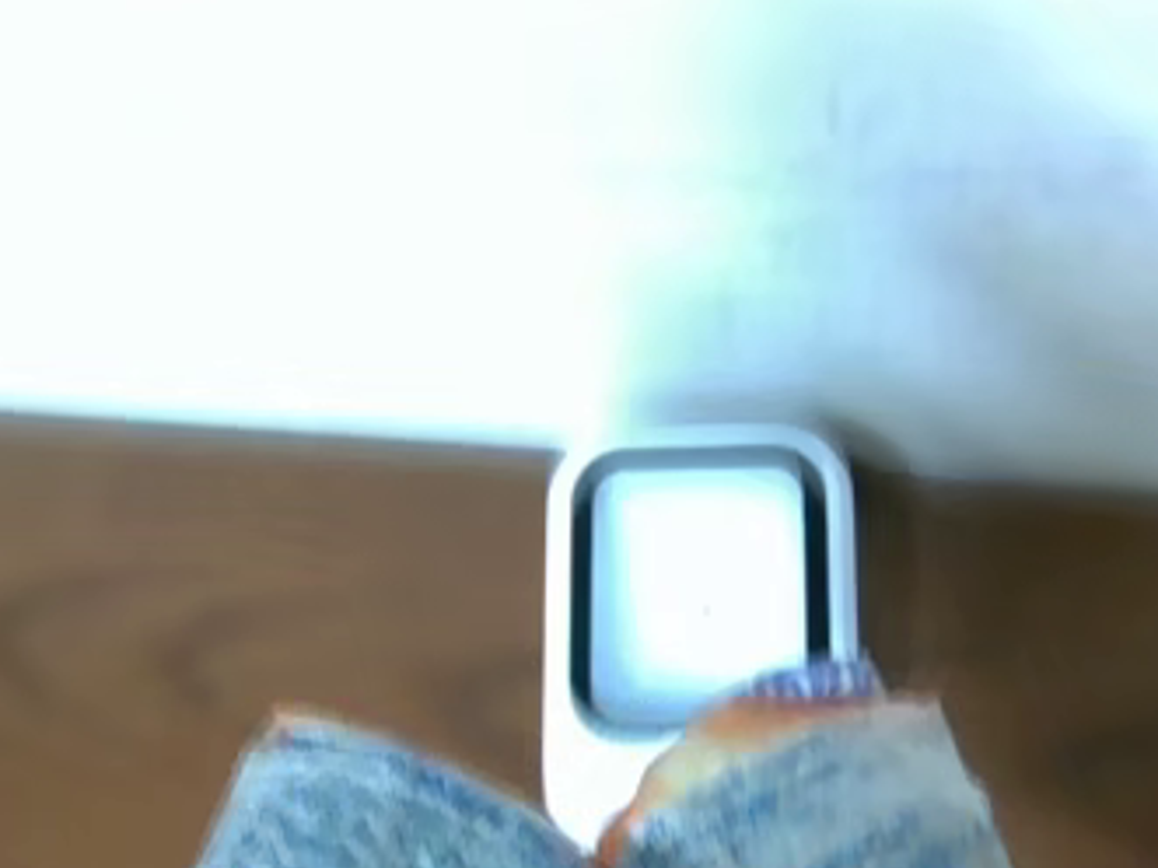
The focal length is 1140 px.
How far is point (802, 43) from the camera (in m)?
0.27
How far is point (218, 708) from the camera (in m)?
0.41
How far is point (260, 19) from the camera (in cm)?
30.1
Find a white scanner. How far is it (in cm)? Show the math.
Location: (697, 596)
Edges: (542, 640), (857, 625)
Apparent span = sqrt((857 - 542)**2 + (640 - 625)**2) = 315 px
True span ~ 8.5 cm
Distance from the camera = focal length * true span / apparent span = 1140 * 8.5 / 315 = 30.8 cm
